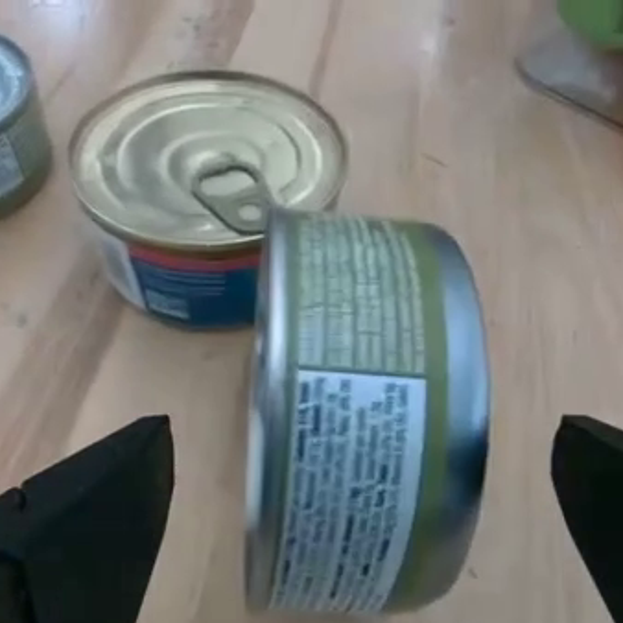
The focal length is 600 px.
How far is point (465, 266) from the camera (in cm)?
11.5
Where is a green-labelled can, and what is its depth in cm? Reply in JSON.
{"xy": [358, 419], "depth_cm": 9.4}
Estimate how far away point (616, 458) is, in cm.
8.5
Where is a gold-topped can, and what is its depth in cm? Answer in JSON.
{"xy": [203, 185], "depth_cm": 17.7}
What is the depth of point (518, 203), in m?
0.25
